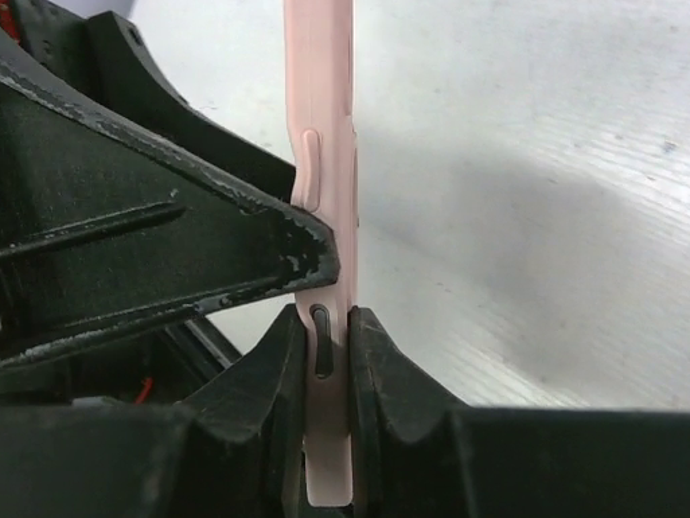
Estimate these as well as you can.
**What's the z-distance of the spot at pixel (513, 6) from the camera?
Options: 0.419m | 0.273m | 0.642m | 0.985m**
0.273m

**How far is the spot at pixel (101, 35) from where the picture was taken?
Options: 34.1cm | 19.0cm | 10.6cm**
19.0cm

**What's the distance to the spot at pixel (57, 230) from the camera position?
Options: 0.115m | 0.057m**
0.115m

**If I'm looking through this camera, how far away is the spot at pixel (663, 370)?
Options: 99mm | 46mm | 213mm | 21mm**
213mm

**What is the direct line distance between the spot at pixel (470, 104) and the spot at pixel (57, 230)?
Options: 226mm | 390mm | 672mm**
226mm

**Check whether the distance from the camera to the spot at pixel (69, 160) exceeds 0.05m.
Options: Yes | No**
Yes

